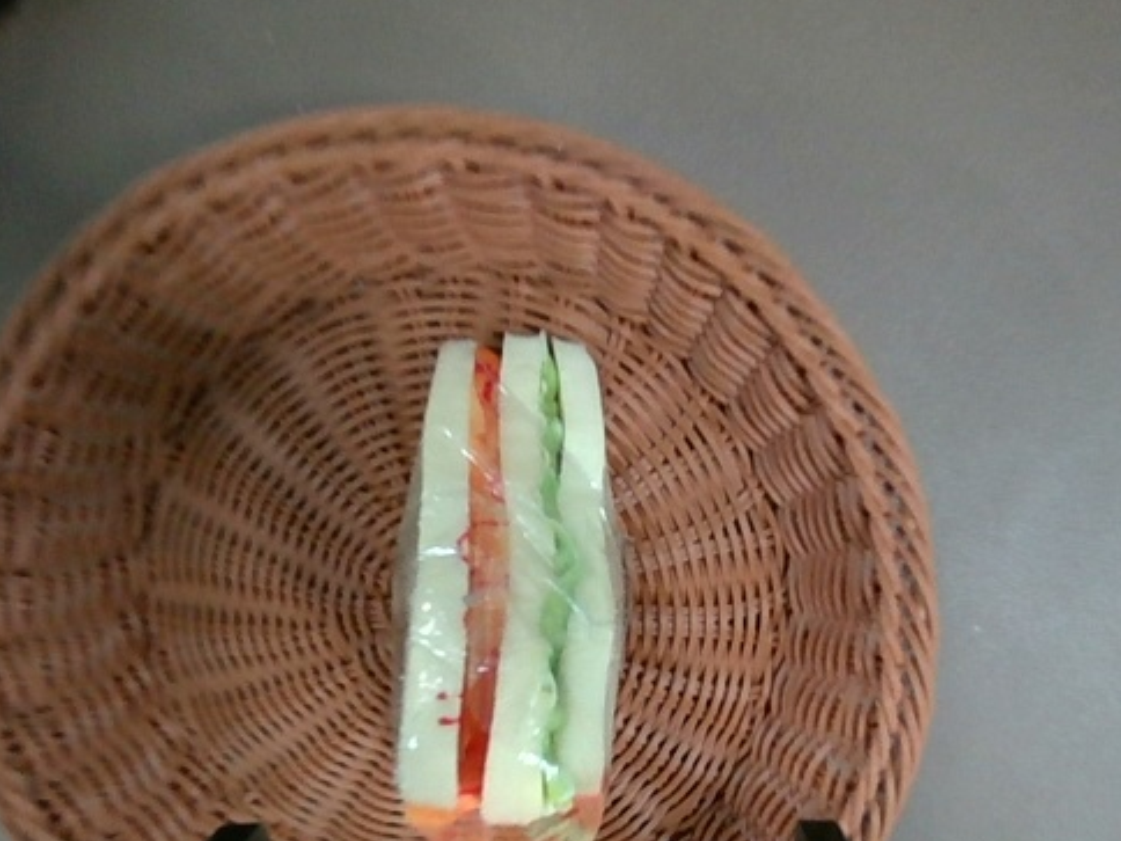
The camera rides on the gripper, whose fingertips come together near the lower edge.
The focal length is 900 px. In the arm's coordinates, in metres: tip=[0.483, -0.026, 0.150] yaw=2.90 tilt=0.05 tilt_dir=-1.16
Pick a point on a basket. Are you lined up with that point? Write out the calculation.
Basket: pixel (828, 471)
Where the gripper would land: (601, 754)
Gap right in the picture ≈ 0.062 m
Gap up in the picture ≈ 0.063 m
Picture right, in the arm's axes = (cos(yaw), sin(yaw)) = (cos(2.90), sin(2.90)) = (-0.971, 0.239)
Picture up, in the arm's axes = (-sin(yaw), cos(yaw)) = (-0.239, -0.971)
Move = gap right × picture right + gap up × picture up = 0.062 × (-0.971, 0.239) + 0.063 × (-0.239, -0.971) = (-0.075, -0.046) m
Goal = tip + move = (0.483, -0.026) + (-0.075, -0.046) = (0.408, -0.072) m
Distance to move = √((-0.075)² + (-0.046)²) = 0.088 m
Lined up (within 0.02 m)? 0.088 ≥ 0.02, so no
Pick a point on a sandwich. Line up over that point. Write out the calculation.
Sandwich: pixel (510, 610)
Where the gripper would land: (601, 754)
Gap right in the picture ≈ -0.021 m
Gap up in the picture ≈ 0.033 m
Picture right, in the arm's axes = (cos(yaw), sin(yaw)) = (cos(2.90), sin(2.90)) = (-0.971, 0.239)
Picture up, in the arm's axes = (-sin(yaw), cos(yaw)) = (-0.239, -0.971)
Move = gap right × picture right + gap up × picture up = -0.021 × (-0.971, 0.239) + 0.033 × (-0.239, -0.971) = (0.013, -0.037) m
Goal = tip + move = (0.483, -0.026) + (0.013, -0.037) = (0.496, -0.063) m
Distance to move = √(0.013² + (-0.037)²) = 0.039 m
Lined up already (within 0.02 m)? 0.039 ≥ 0.02, so no
